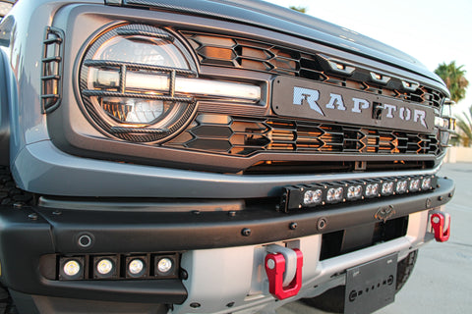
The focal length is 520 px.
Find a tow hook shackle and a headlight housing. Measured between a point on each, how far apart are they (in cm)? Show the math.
Tow hook shackle: at (282, 268), depth ≈ 124.6 cm
Headlight housing: at (137, 83), depth ≈ 115.5 cm
Offset in the image plane ≈ 54.8 cm
Depth offset = 124.6 - 115.5 = 9.1 cm
Straight-line distance = √(offset in the image plane² + depth offset²) = √(54.8² + 9.1²) = 55.6 cm
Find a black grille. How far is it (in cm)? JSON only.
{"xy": [296, 137], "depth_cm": 139.7}
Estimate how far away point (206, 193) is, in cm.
123.2
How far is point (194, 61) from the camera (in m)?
1.214
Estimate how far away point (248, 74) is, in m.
1.277
